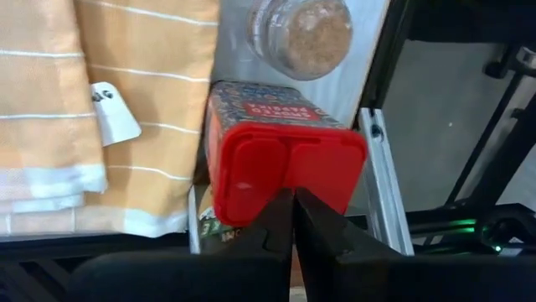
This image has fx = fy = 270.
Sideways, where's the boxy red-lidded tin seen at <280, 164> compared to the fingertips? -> left: 0.006 m
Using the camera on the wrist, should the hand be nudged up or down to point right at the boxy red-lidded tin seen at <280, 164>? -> up
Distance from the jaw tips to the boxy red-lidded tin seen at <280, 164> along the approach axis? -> approx. 0.005 m
